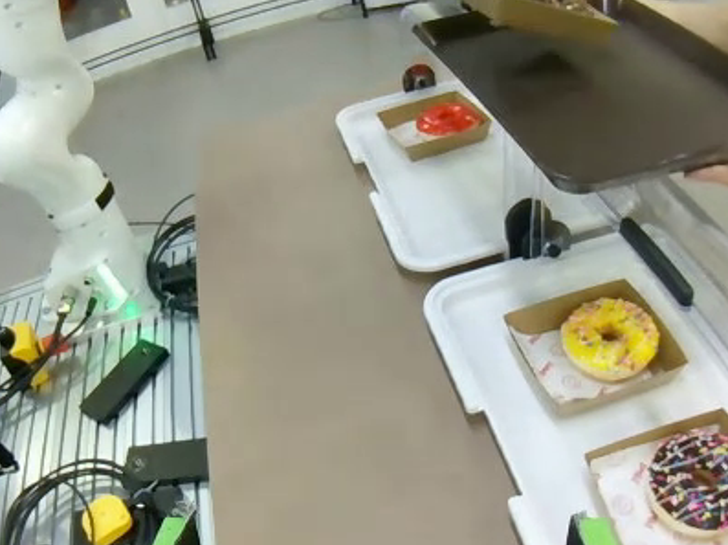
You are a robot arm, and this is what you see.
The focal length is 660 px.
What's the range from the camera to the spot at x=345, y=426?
63.4 cm
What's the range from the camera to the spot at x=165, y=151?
303.6 cm
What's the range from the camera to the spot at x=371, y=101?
109.6 cm
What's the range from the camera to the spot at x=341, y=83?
322.4 cm
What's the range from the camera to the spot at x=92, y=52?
402.8 cm
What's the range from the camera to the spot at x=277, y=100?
320.5 cm
